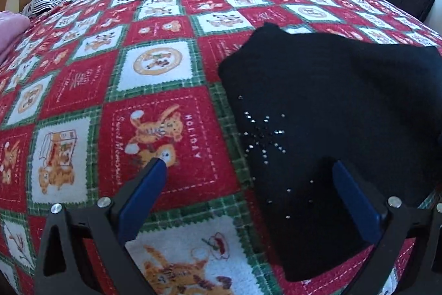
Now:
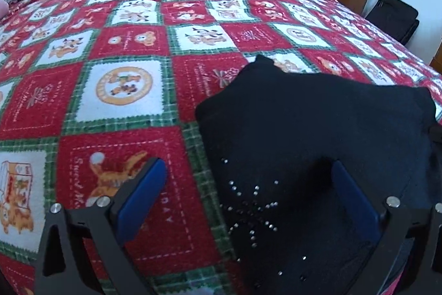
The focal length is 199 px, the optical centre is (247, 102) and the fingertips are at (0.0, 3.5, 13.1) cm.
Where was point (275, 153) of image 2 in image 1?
[285, 95]
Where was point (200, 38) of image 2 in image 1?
[220, 22]
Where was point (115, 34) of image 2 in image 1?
[143, 26]
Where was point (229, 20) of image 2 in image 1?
[245, 6]
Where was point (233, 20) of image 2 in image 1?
[248, 5]
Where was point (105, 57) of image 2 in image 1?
[137, 43]
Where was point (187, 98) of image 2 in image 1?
[212, 65]
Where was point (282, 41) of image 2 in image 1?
[294, 19]
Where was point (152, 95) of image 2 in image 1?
[182, 65]
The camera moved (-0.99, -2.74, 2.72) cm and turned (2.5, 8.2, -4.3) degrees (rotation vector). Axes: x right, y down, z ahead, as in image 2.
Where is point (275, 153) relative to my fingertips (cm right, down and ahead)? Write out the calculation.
Same point in image 1: (285, 95)
Lens distortion: small
With the camera's turn undone = (285, 95) rotated by (-2.5, -8.2, 4.3) degrees = (256, 105)
Parallax in y = 105 − 153 = -48 px
Pixels from centre = 105 − 102 = 3 px
Depth = (focal length × move down − pixels from centre × move ahead) / parallax = (199 × (-2.74) − 3 × 2.72) / (-48) = (-545.26 − 8.16) / (-48) = -553.42 / (-48) = 11.5 cm
Right of the camera = (x − centre x) × depth / focal length = (275 − 247) × 11.5 / 199 = 1.6 cm
Down from the camera = (y − centre y) × depth / focal length = (153 − 102) × 11.5 / 199 = 2.9 cm
Offset = (right, down, depth) − fingertips = (1.6, 2.9, 11.5) − (0.0, 3.5, 13.1) = (1.6, -0.6, -1.6) cm
Between the fingers? yes
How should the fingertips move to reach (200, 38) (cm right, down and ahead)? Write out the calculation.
Same point in image 1: (220, 22)
Lens distortion: too large to triangulate
Depth by eye ≈ 24.2 cm
Right of the camera ≈ -6.0 cm
Down from the camera ≈ -8.2 cm
Offset = (right, down, depth) − fingertips = (-6.0, -8.2, 24.2) − (0.0, 3.5, 13.1) = (-6.0, -11.7, 11.1) cm
Between the fingers? no
